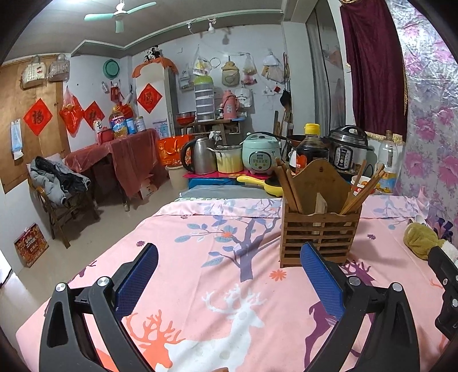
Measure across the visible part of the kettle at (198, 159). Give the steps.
Real size ≈ 21.8 cm
Edges: (196, 138), (200, 174)
Size in pixels = √((200 - 196)² + (174 - 138)²) = 36 px
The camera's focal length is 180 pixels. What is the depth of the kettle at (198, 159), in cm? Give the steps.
Distance from the camera = focal length · real size / size in pixels = 180 · 21.8 / 36 = 109.0 cm
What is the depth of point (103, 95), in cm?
184.1
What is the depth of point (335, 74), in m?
1.591
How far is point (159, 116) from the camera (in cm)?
211.3
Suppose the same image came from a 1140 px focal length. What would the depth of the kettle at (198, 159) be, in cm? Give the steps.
Distance from the camera = focal length · real size / size in pixels = 1140 · 21.8 / 36 = 690.3 cm
